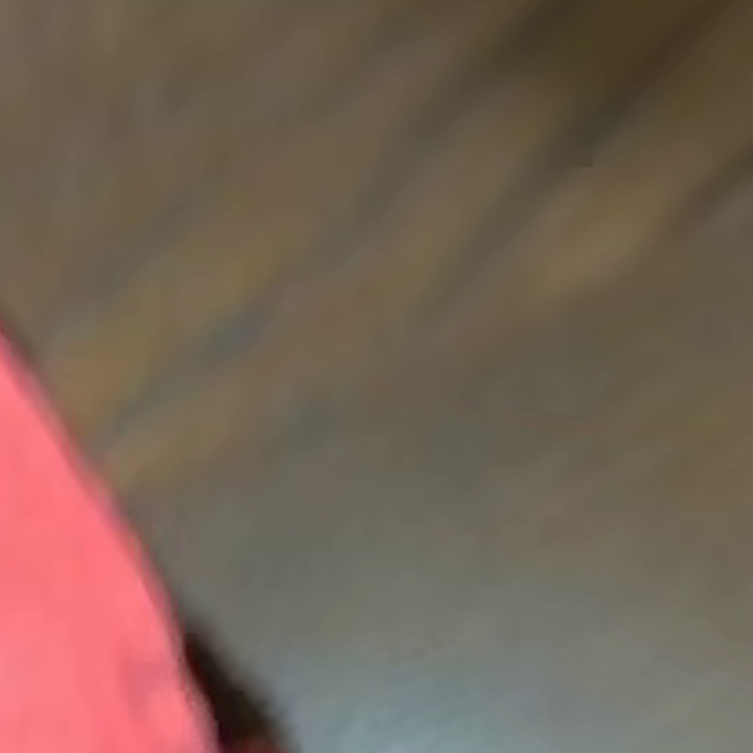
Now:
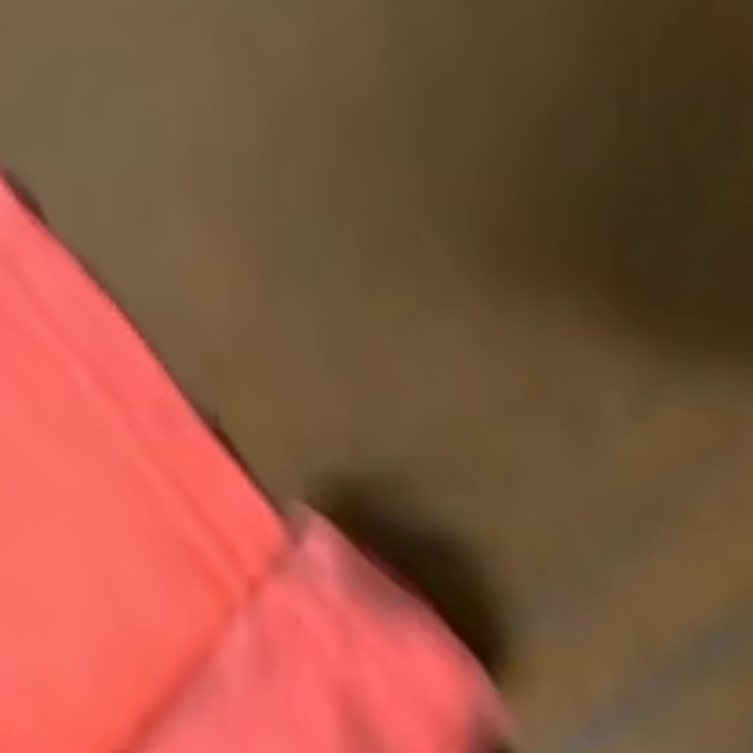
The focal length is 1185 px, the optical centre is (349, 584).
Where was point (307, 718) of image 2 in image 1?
out of view
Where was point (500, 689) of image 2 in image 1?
[40, 379]
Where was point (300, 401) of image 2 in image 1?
out of view
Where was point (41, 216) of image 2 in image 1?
out of view
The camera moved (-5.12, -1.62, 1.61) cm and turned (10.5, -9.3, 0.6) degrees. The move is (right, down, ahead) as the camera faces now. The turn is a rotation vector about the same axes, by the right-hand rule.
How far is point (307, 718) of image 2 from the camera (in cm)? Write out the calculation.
Match in image 1: out of view, so can't triangulate
Estimated depth ≈ 24.1 cm
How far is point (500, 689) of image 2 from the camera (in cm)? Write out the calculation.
Match in image 1: (40, 379)
Lens distortion: small
Corrected for the turn = (40, 379) rotated by (-10.5, 9.3, -0.6) degrees = (241, 603)
Disparity in x = 241 − 500 = -259 px
Pixels from centre = 241 − 349 = -108 px
Depth = (focal length × move right − pixels from centre × move ahead) / disparity = (1185 × (-5.12) − (-108) × 1.61) / (-259) = (-6067.2 − (-173.88)) / (-259) = -5893.32 / (-259) = 22.8 cm
